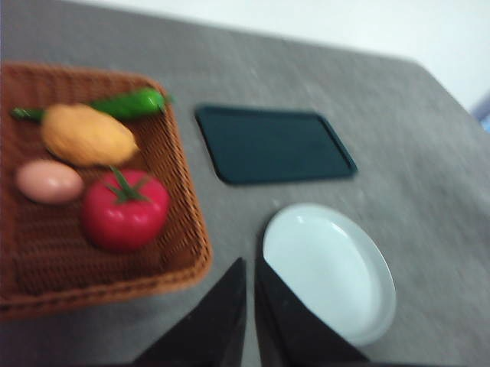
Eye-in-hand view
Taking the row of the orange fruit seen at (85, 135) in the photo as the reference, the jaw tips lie below it.
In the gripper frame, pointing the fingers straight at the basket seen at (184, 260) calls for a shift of 0.065 metres to the left and 0.118 metres down.
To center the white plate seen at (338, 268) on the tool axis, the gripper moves 0.115 metres to the right and 0.198 metres down.
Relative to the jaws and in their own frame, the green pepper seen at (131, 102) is 0.144 metres to the left, 0.016 metres up and 0.320 metres forward.
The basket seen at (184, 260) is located 0.231 metres from the end effector's fingertips.
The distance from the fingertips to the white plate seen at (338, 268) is 0.369 metres.
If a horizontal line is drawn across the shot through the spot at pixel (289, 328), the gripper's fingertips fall above it.
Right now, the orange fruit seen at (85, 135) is 0.303 metres from the gripper tips.
